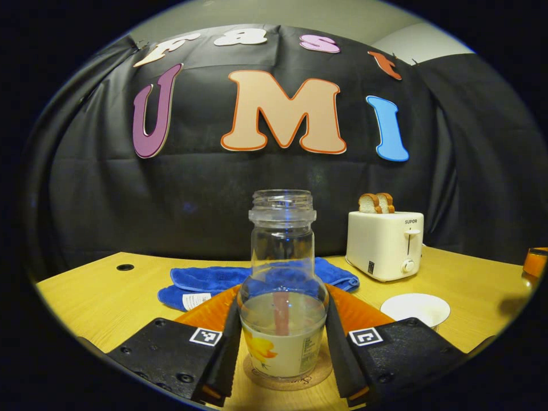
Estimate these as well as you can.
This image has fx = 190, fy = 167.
How far back from the lens is the surface at <319, 110>, in meters? Leave out the unit. Answer: 0.456
the depth at the surface at <237, 245>, in meters? Leave out the unit. Answer: 0.468
Please identify which of the surface at <309, 250> and the surface at <301, 100> is nearest the camera. Answer: surface at <309, 250>
